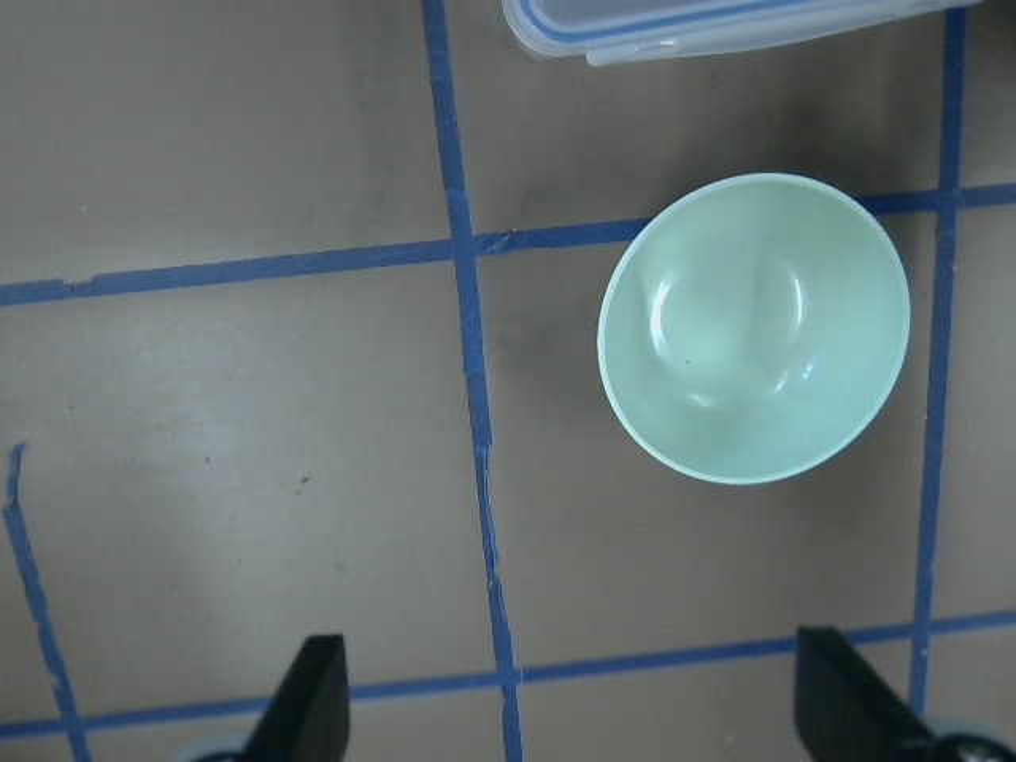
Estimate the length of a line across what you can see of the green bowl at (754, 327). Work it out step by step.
Real span ~ 13.7 cm
Opposite edges: (663, 464), (844, 193)
Span in the image = sqrt((844 - 663)**2 + (464 - 193)**2) = 326 px
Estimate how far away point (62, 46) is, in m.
0.327
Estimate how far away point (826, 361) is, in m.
0.353
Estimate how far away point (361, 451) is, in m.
0.382
